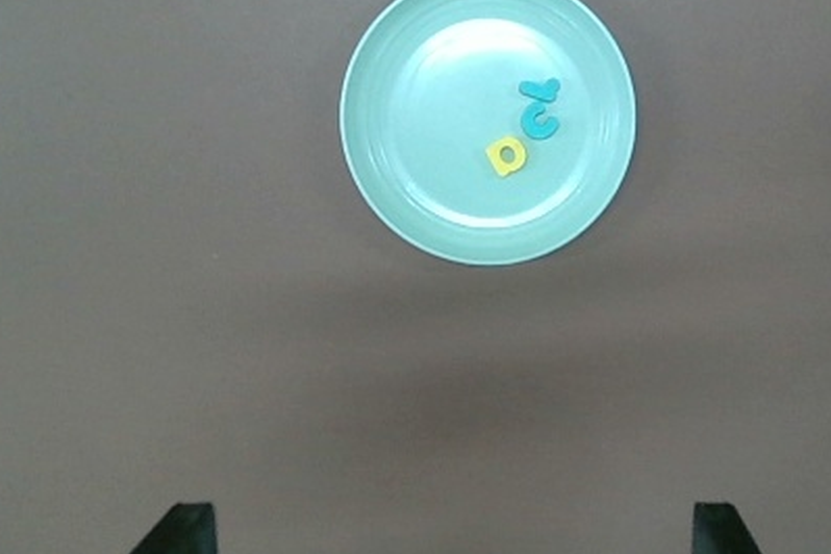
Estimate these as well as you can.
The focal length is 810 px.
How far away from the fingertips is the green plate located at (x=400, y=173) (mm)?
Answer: 412 mm
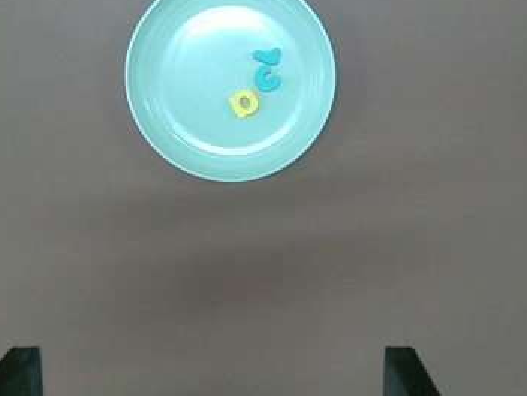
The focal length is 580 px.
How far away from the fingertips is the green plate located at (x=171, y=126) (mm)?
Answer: 413 mm
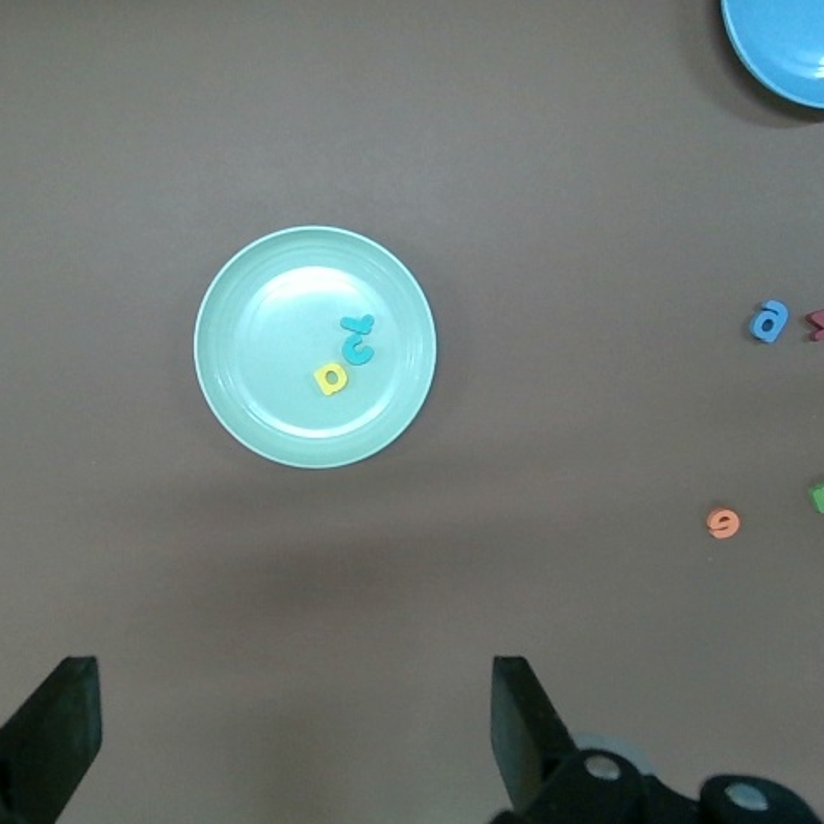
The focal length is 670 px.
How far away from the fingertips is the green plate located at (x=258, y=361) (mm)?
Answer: 417 mm
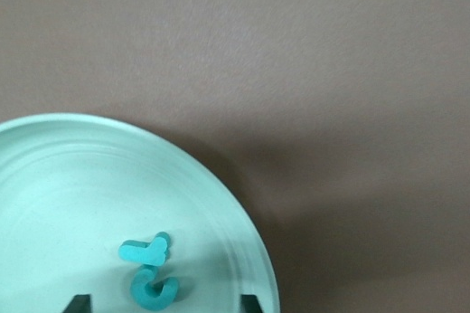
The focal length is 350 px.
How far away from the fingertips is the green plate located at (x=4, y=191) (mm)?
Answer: 105 mm
